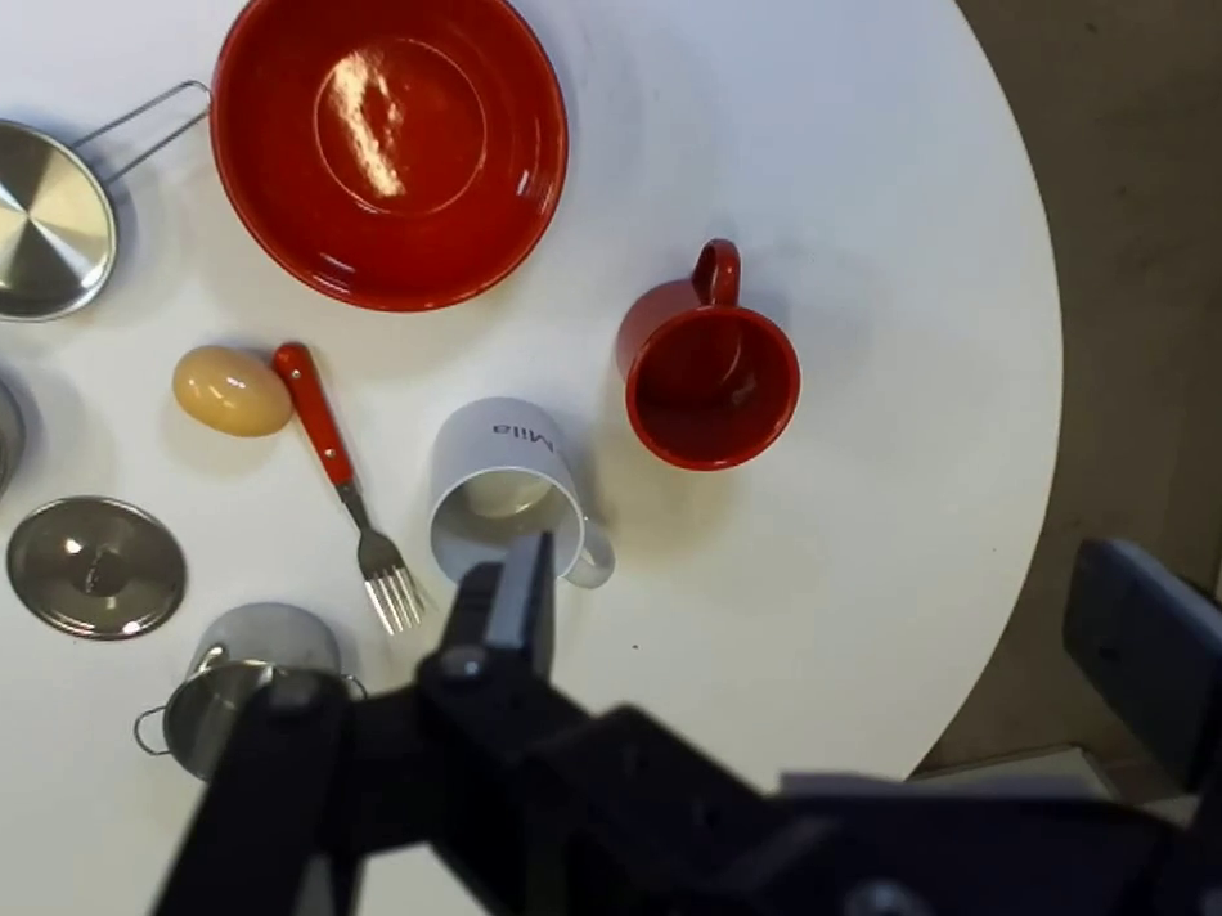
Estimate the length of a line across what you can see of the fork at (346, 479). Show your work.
True size ≈ 19.1 cm
Edges: (290, 342), (407, 628)
Apparent size = √((407 − 290)² + (628 − 342)²) = 309 px
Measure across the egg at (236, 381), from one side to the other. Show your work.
True size ≈ 4.4 cm
Edges: (220, 431), (246, 351)
Apparent size = √((246 − 220)² + (431 − 351)²) = 84 px
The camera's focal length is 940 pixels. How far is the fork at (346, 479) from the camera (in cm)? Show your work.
Depth = focal length × true size ÷ apparent size = 940 × 19.1 ÷ 309 = 58.1 cm
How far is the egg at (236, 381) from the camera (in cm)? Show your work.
Depth = focal length × true size ÷ apparent size = 940 × 4.4 ÷ 84 = 49.2 cm
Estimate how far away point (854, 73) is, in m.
0.503
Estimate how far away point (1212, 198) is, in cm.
134.2
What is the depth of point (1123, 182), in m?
1.309
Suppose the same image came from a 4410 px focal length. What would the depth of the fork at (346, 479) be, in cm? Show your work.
Depth = focal length × true size ÷ apparent size = 4410 × 19.1 ÷ 309 = 272.6 cm
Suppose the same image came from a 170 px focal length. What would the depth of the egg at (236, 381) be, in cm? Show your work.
Depth = focal length × true size ÷ apparent size = 170 × 4.4 ÷ 84 = 8.9 cm
